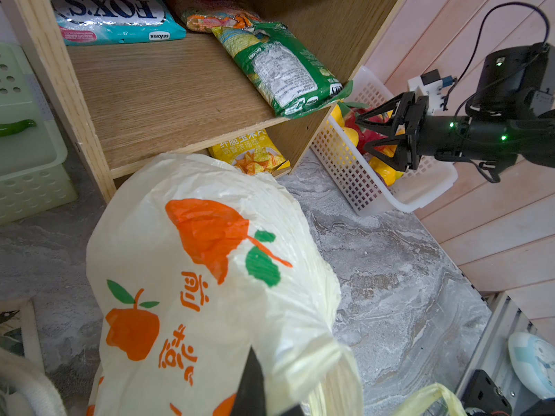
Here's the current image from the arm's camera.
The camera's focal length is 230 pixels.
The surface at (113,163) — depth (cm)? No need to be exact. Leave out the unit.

18

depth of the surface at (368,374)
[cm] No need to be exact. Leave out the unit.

35

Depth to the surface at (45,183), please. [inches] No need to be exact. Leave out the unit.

10

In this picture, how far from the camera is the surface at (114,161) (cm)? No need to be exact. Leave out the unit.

18

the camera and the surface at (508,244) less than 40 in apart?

yes

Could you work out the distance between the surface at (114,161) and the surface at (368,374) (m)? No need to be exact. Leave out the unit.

0.42

